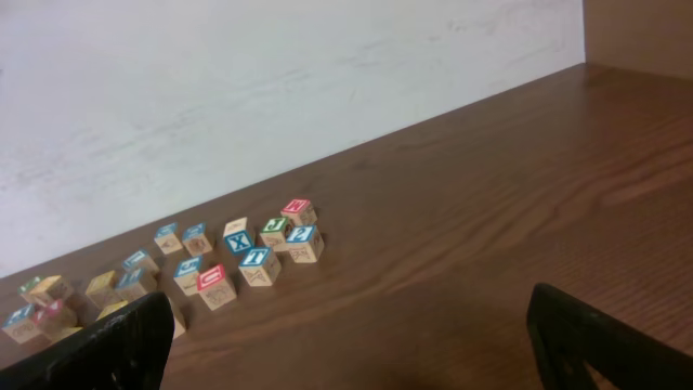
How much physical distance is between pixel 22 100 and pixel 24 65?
51 mm

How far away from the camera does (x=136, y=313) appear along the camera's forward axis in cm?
8.1

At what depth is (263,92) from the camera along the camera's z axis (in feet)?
1.823

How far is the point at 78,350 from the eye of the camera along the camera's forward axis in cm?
6.5

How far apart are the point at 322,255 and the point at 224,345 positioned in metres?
0.132

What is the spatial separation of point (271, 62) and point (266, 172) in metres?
0.185

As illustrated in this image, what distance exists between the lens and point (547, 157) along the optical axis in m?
0.414

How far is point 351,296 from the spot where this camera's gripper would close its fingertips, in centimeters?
24.4

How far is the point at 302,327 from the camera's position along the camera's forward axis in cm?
31.6

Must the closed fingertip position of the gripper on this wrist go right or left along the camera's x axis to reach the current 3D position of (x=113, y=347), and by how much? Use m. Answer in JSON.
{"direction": "left", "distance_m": 0.047}

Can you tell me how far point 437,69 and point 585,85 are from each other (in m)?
0.226

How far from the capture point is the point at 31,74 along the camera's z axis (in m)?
0.488

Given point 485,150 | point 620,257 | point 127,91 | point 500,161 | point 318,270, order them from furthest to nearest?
point 127,91 > point 485,150 > point 500,161 > point 318,270 > point 620,257

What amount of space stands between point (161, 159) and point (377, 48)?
394 millimetres

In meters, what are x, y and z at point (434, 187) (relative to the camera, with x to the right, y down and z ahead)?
(0.114, -0.007, 0.437)

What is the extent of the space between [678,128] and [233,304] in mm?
521

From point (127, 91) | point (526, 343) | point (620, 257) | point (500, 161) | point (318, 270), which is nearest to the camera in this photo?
point (526, 343)

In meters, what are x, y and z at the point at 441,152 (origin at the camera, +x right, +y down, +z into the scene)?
(0.142, -0.059, 0.507)

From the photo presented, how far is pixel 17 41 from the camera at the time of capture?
1.539 ft

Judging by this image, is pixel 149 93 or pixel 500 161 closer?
pixel 500 161

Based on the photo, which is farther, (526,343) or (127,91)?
(127,91)

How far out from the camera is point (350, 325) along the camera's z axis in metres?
0.302

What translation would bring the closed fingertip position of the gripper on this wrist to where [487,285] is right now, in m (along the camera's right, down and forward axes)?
(0.121, 0.042, 0.197)

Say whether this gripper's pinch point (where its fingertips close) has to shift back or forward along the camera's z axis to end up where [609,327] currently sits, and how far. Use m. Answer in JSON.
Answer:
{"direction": "back", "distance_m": 0.026}

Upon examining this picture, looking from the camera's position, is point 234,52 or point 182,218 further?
point 182,218

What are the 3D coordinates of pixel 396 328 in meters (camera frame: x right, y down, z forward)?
(0.044, 0.110, 0.284)

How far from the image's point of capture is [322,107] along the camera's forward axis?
1.917 feet
